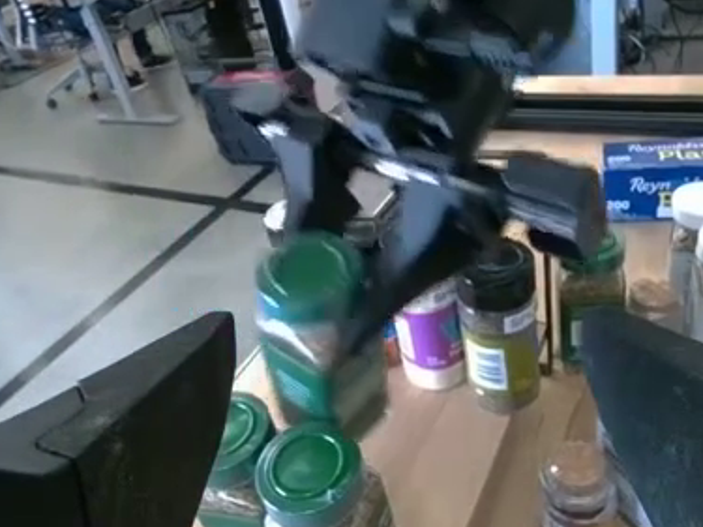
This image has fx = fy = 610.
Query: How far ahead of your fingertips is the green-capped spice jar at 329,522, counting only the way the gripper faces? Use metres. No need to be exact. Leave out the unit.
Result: 0.09
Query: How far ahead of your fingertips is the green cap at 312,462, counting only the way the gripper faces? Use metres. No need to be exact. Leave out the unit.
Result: 0.10
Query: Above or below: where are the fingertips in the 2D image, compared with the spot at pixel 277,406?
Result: above
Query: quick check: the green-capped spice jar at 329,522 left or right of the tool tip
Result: left
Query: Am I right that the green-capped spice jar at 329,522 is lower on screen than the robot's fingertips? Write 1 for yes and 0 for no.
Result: 1
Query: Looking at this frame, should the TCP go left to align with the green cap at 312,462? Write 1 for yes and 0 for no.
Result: 1
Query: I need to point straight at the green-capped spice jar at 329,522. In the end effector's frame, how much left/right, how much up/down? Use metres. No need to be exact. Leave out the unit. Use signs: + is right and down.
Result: (-0.02, 0.13)
